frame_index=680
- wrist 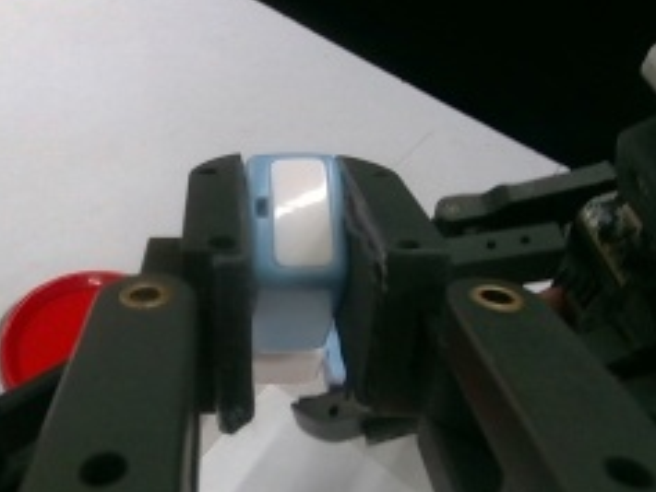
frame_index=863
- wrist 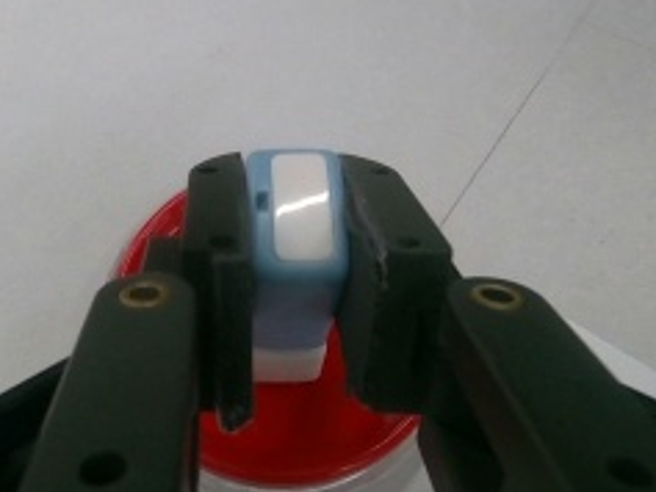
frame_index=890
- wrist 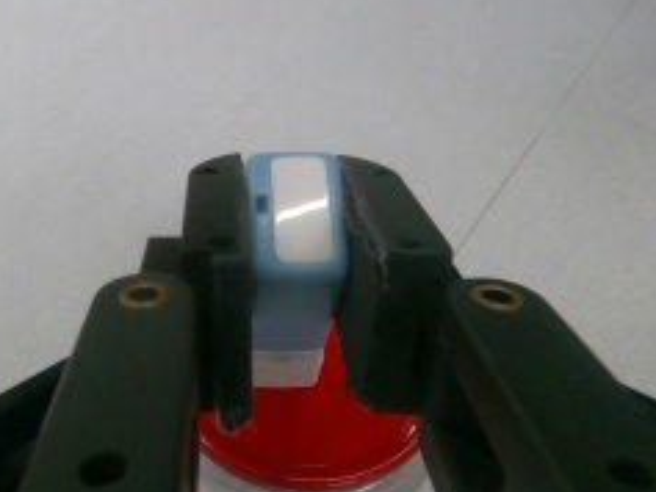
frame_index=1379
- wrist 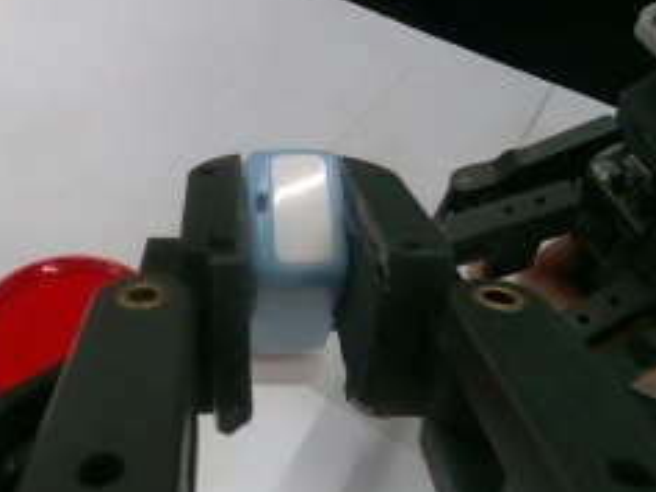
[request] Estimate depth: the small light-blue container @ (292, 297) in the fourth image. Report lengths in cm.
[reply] 10.1
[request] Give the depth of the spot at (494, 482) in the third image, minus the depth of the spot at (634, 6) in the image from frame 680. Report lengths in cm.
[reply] -55.1
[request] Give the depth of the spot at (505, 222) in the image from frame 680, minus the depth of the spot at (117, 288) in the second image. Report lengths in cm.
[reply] 11.5
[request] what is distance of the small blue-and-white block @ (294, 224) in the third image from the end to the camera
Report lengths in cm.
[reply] 10.0
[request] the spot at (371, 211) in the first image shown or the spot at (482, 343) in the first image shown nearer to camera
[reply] spot at (482, 343) in the first image shown
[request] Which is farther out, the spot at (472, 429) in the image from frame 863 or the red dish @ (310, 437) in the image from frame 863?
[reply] red dish @ (310, 437) in the image from frame 863
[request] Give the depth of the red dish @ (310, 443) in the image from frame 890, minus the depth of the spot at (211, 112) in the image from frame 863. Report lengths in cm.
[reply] -4.1
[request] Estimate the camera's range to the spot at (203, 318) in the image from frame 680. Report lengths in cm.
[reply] 8.5
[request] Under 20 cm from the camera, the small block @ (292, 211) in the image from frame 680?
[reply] Yes
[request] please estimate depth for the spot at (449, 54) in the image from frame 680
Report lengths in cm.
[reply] 70.6
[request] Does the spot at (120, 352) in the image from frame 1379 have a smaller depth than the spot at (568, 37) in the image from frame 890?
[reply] Yes
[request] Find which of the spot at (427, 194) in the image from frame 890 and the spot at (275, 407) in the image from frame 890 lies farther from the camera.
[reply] spot at (427, 194) in the image from frame 890
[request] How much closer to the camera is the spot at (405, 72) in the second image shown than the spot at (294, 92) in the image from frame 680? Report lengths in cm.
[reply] 26.5
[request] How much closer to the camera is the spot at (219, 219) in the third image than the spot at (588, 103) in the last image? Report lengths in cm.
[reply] 39.2
